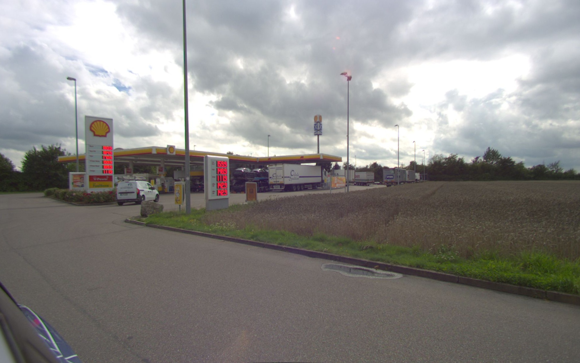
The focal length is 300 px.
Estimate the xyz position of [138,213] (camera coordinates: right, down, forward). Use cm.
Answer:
(-768, 167, 1572)

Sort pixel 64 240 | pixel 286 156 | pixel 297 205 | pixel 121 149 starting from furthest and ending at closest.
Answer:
pixel 286 156
pixel 121 149
pixel 297 205
pixel 64 240

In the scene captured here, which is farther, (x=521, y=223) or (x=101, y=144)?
(x=101, y=144)

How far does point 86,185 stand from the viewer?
3050cm

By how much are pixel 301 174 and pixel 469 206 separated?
3779 cm

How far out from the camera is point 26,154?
61.7 meters

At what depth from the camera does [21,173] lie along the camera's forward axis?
61.4 m

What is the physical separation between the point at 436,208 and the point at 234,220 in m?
6.49

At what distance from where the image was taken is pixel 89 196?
77.5ft

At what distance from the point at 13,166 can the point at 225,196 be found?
6825cm

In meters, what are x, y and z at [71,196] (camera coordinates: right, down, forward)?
(-19.24, 1.40, 27.14)

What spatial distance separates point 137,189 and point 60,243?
15.7m

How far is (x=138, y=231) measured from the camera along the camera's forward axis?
947 cm

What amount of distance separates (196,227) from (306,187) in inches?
1642

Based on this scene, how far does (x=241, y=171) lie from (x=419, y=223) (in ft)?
119

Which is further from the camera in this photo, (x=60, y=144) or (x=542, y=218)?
(x=60, y=144)

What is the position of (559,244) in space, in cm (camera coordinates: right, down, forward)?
(453, 103, 498)

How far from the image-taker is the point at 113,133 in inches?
1046

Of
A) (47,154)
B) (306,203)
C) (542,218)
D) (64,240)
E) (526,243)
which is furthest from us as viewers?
(47,154)

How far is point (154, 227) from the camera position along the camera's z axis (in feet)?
33.9

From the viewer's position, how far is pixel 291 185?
44868 millimetres

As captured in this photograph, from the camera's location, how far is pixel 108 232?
9.38 m
